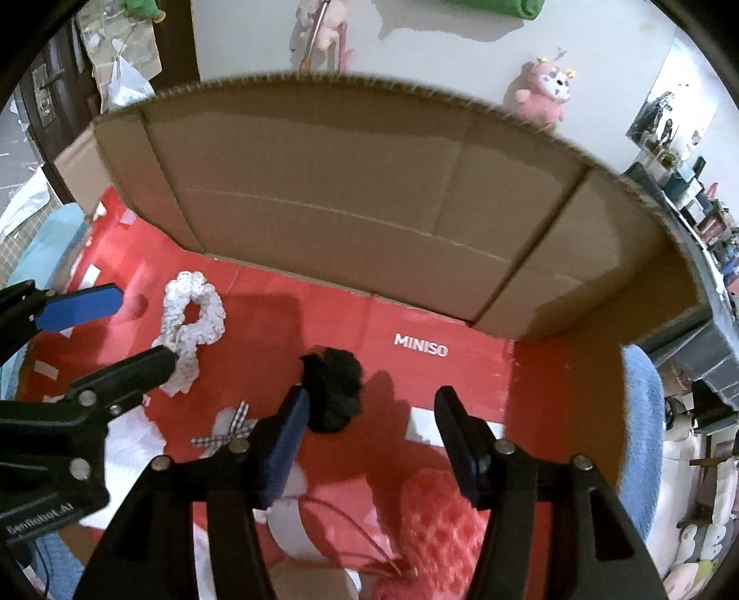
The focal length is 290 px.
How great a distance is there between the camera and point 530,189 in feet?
0.297

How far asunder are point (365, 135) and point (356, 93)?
0.059 ft

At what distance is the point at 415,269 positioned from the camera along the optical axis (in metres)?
0.157

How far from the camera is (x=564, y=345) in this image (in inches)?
6.54

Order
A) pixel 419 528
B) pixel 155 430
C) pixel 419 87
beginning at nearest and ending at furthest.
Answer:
pixel 419 87
pixel 419 528
pixel 155 430

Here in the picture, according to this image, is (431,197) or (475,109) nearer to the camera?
(475,109)

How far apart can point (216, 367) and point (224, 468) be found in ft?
0.350

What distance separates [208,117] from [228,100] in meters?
0.016

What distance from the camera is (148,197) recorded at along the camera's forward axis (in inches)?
5.61

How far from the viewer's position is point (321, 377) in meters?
0.153

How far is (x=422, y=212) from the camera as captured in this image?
0.120m

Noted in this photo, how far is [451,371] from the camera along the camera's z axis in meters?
0.174

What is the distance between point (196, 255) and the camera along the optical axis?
0.630 feet

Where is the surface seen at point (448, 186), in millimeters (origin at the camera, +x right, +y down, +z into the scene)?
(32, -55, 104)

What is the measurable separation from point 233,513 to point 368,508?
10.5 centimetres

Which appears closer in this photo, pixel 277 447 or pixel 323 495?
pixel 277 447

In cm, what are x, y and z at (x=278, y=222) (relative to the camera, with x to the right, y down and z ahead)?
(-5.2, -5.6, 14.9)

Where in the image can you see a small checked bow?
(233, 433)
